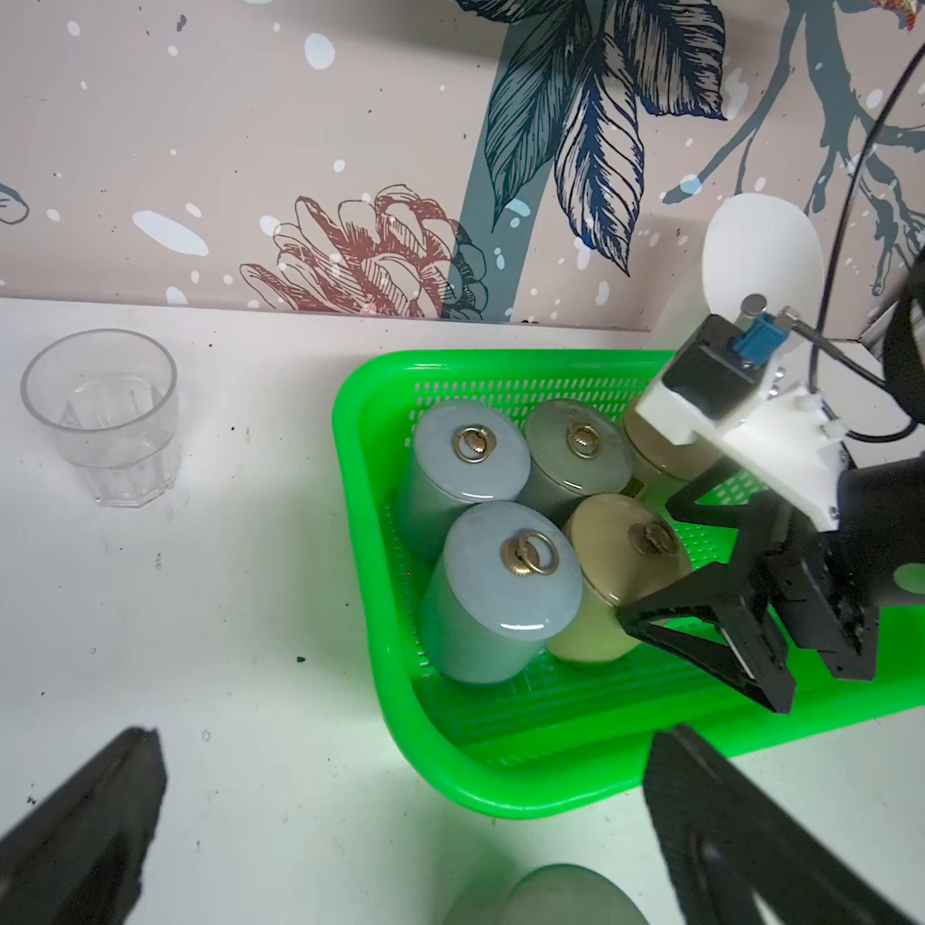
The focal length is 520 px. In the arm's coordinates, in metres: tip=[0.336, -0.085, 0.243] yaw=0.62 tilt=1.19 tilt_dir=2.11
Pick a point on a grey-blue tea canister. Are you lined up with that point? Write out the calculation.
Grey-blue tea canister: at (502, 599)
Going straight down, the gripper lands at: (319, 867)
Error right in the image: about 0.072 m
Error up in the image: about 0.094 m
Image right, in the arm's axes = (cos(yaw), sin(yaw)) = (cos(0.62), sin(0.62)) = (0.814, 0.581)
Image up, in the arm's axes = (-sin(yaw), cos(yaw)) = (-0.581, 0.814)
Move = error right * image right + error up * image up = 0.072 * (0.814, 0.581) + 0.094 * (-0.581, 0.814) = (0.004, 0.118) m
Target = tip + move = (0.336, -0.085) + (0.004, 0.118) = (0.340, 0.033) m
Length of the move = sqrt(0.004^2 + 0.118^2) = 0.118 m
Lined up (within 0.02 m)? 0.118 >= 0.02, so no
